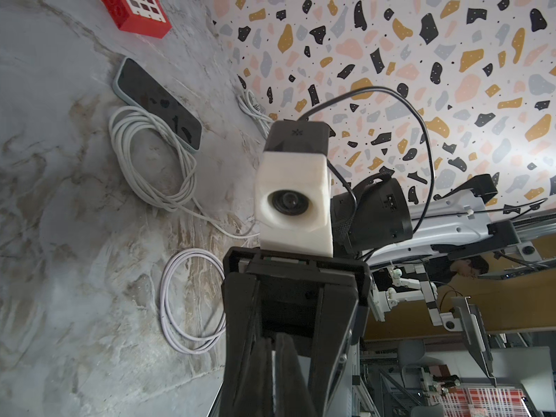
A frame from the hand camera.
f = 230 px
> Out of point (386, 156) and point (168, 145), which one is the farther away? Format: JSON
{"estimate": "point (386, 156)"}
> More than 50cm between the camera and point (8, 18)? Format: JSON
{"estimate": false}
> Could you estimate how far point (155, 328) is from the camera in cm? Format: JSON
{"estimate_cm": 27.5}
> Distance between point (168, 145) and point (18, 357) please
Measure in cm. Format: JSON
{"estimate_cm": 29.5}
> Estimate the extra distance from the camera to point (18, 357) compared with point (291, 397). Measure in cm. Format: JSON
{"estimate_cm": 11.8}
